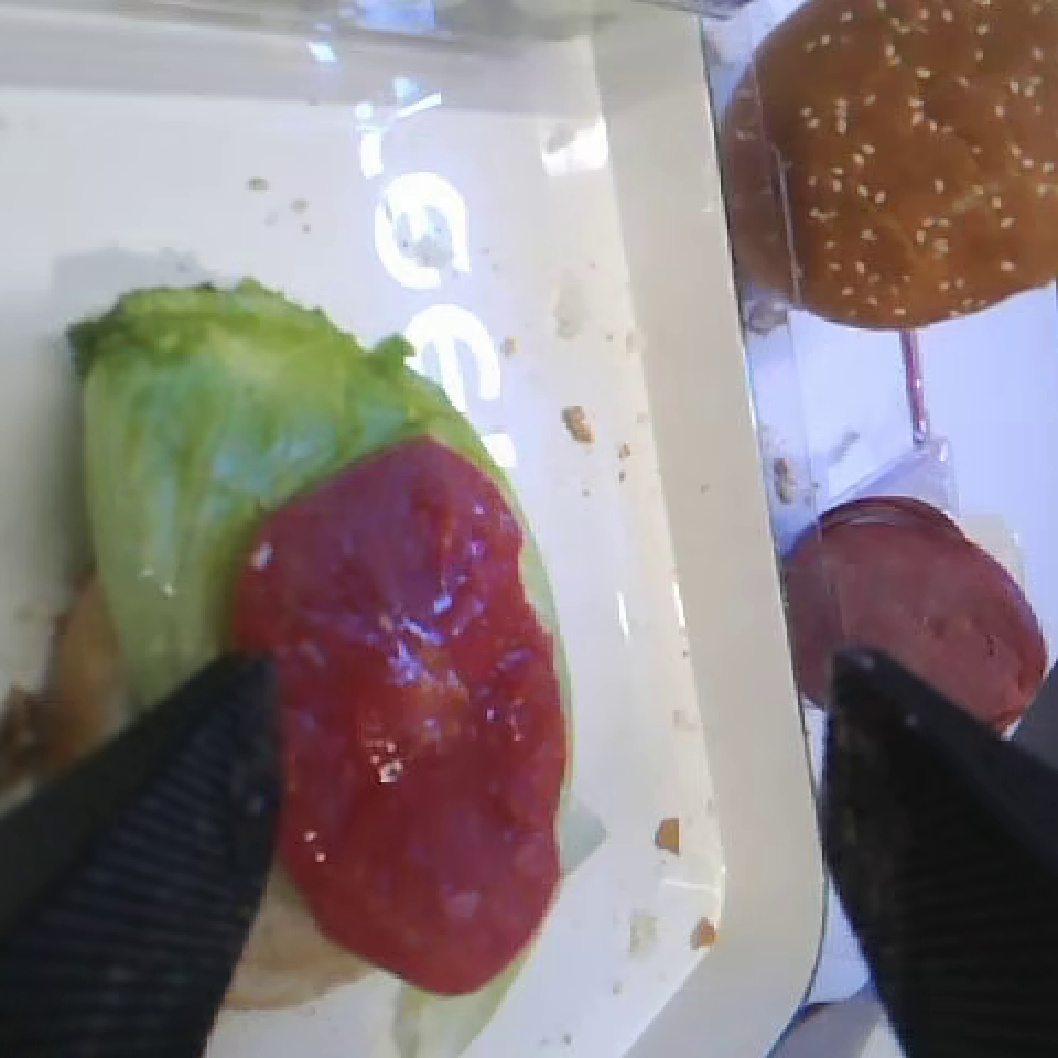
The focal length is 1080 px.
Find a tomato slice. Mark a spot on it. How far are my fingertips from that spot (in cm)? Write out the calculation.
Where the fingertips would meet: pixel (553, 726), depth: about 12.1 cm
Tomato slice: pixel (382, 596), depth: about 14.6 cm
Ahead = object depth - fingertip depth = 14.6 - 12.1 = 2.5 cm
Right of the fingertips: about -2.3 cm
Down from the fingertips: about -1.2 cm
Total distance = sqrt(ahead^2 + right^2 + down^2) = sqrt(2.5^2 + (-2.3)^2 + (-1.2)^2) = 3.6 cm
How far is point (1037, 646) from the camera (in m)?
0.257
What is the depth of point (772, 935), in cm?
27.7
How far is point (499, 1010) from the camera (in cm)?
21.2
